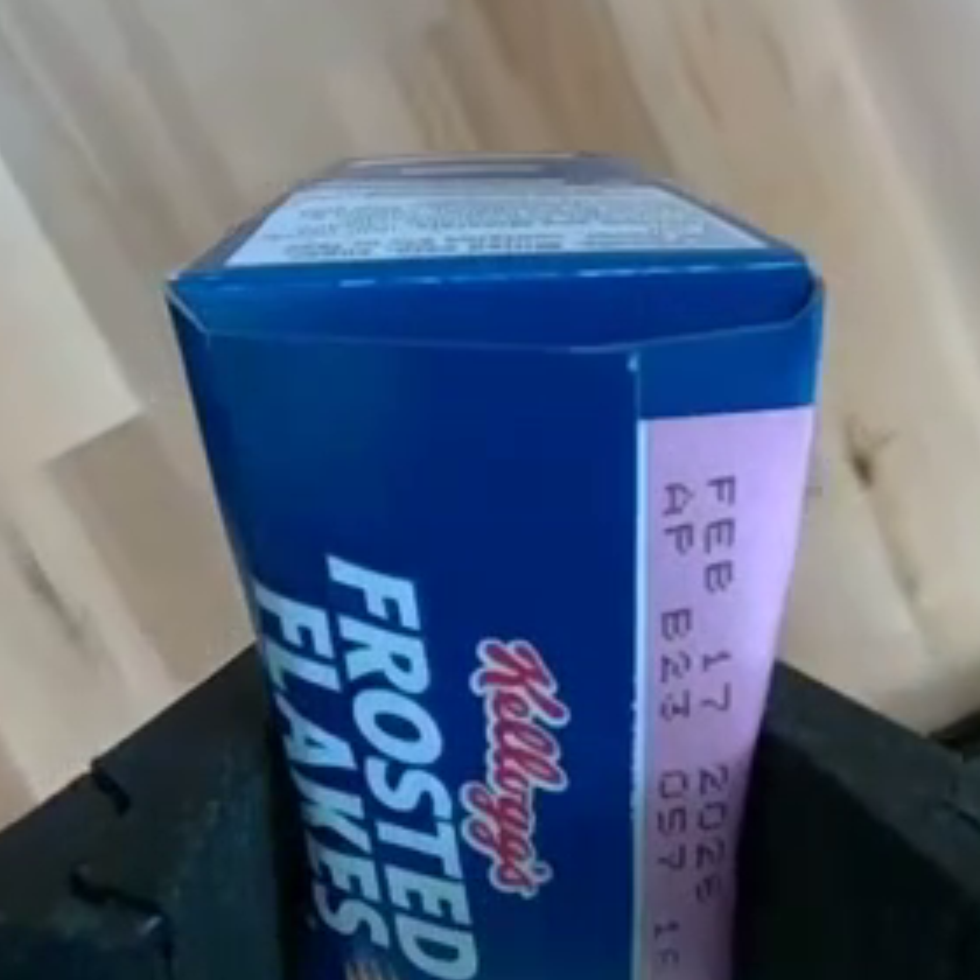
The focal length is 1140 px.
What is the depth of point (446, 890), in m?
0.084
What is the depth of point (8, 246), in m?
0.315
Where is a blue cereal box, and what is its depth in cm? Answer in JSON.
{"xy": [502, 337], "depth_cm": 7.3}
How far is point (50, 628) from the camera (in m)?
0.339
